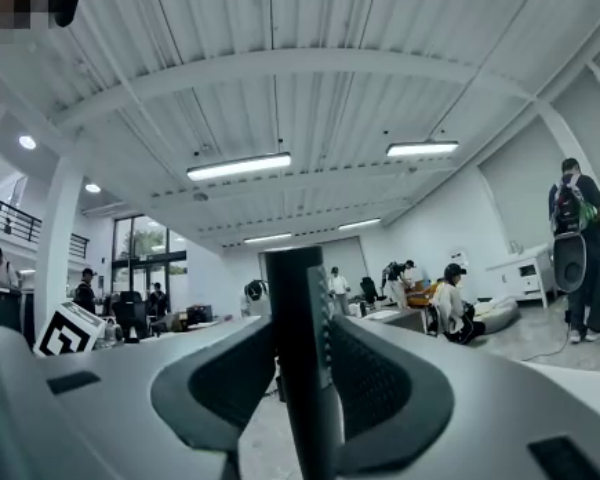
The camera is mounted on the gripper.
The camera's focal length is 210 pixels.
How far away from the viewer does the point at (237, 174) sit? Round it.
approximately 283 centimetres

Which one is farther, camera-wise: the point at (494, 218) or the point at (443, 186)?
the point at (443, 186)

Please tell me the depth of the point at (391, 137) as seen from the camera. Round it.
approximately 255 centimetres

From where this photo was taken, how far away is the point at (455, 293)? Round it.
approximately 205 centimetres

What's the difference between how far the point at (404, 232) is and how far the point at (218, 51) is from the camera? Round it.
approximately 480 centimetres

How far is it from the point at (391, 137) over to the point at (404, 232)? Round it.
approximately 409 centimetres

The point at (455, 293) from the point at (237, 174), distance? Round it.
approximately 322 centimetres

